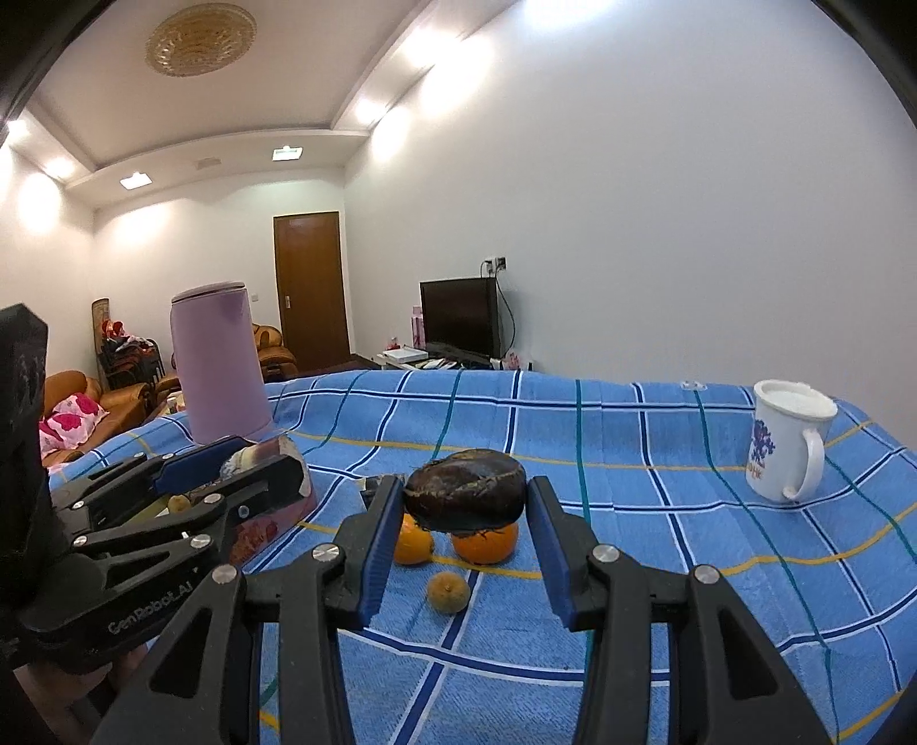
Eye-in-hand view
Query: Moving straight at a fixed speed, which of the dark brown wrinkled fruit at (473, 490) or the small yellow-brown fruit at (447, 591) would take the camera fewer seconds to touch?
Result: the dark brown wrinkled fruit
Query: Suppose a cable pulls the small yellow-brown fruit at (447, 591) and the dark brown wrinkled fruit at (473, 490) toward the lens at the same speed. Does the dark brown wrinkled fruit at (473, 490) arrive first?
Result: yes
